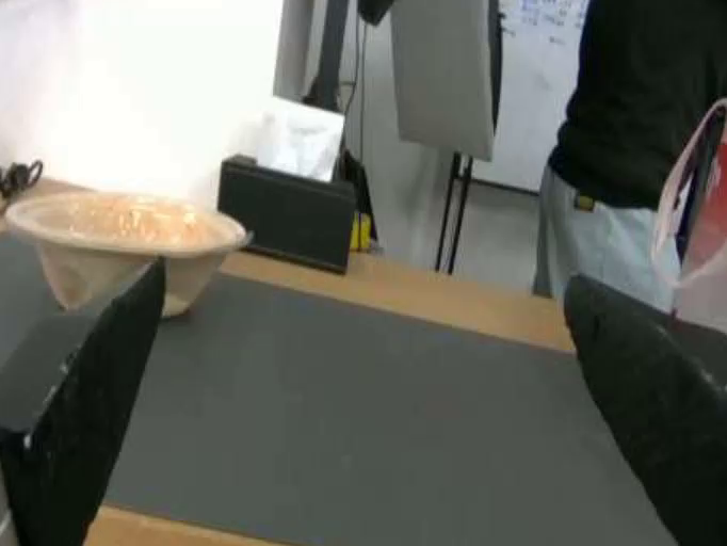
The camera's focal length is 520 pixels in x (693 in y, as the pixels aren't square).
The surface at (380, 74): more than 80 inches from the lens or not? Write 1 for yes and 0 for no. 1
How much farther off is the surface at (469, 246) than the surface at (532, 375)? 99 inches
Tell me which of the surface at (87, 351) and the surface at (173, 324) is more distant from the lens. the surface at (173, 324)
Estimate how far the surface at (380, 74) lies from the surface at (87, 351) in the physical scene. 120 inches
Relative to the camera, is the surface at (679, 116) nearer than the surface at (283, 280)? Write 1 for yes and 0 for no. 0
